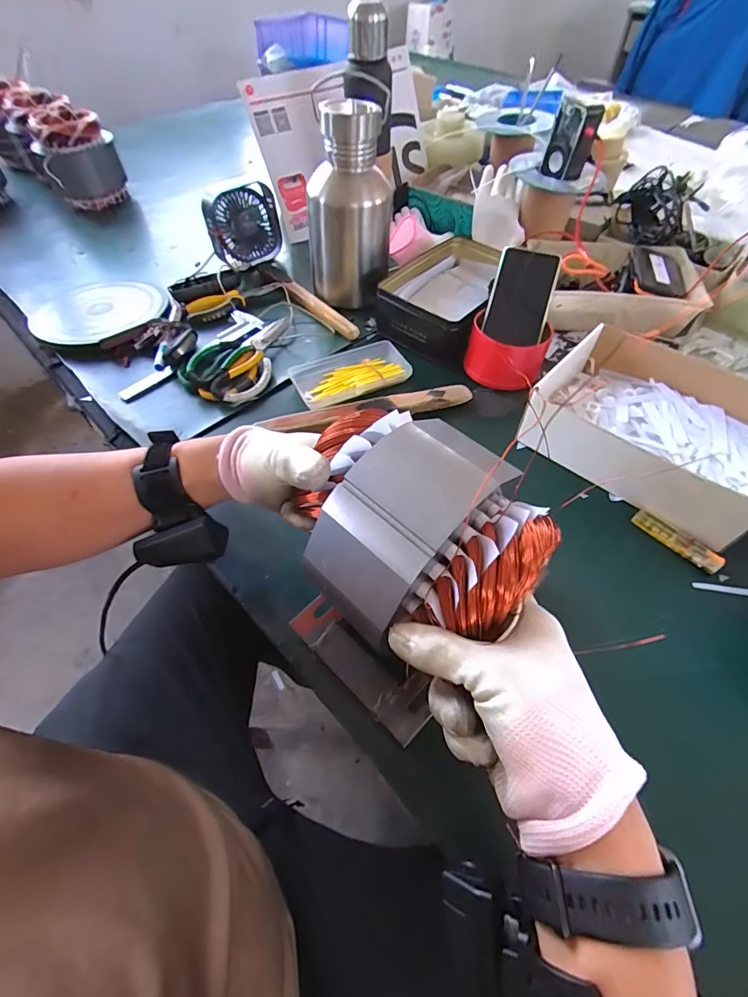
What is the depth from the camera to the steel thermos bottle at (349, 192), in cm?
61.9
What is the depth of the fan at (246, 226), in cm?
71.1
